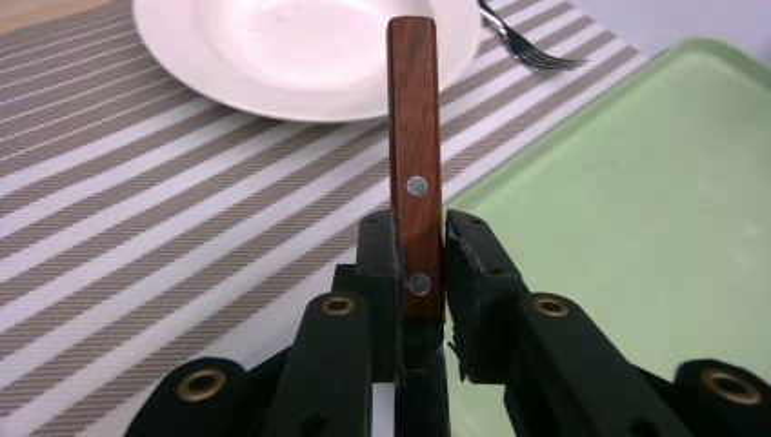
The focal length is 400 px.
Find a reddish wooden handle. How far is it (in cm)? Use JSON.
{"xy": [413, 93], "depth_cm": 10.0}
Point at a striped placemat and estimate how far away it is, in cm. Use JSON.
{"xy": [186, 204], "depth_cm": 20.4}
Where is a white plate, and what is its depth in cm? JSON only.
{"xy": [282, 59], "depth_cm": 25.6}
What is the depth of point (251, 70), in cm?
24.0
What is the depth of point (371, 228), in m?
0.09
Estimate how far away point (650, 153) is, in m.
0.26
